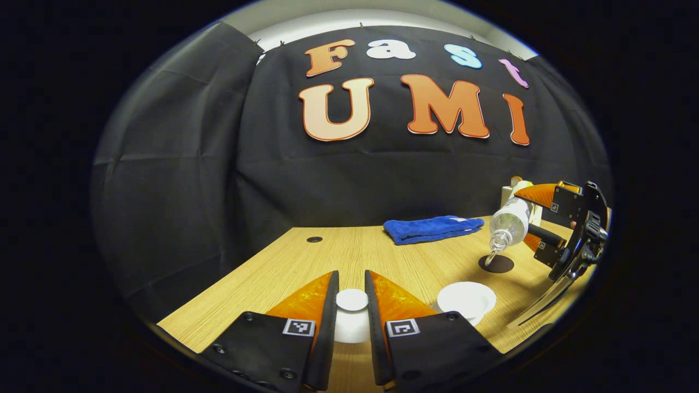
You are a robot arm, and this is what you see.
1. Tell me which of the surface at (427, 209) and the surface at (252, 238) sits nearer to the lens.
surface at (427, 209)
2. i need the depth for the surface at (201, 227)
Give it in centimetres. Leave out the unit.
41.8
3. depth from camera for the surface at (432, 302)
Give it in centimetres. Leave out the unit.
20.7
